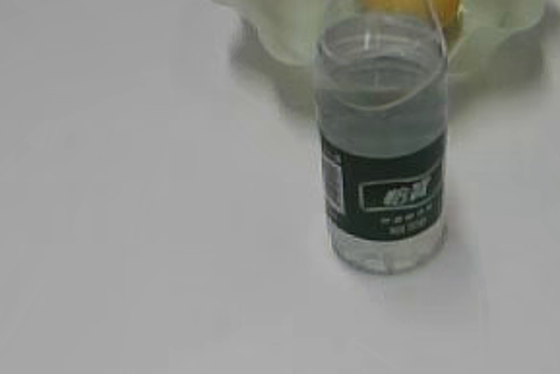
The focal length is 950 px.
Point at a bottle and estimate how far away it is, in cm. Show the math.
Pixel: (380, 64)
Edge pixels: (314, 85), (446, 85)
Apparent size = 446 - 314 = 132 px
Actual size ≈ 5.5 cm
Depth = focal length × actual size / apparent size = 950 × 5.5 / 132 = 39.6 cm
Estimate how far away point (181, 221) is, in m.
0.494
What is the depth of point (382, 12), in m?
0.377
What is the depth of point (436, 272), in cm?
46.9
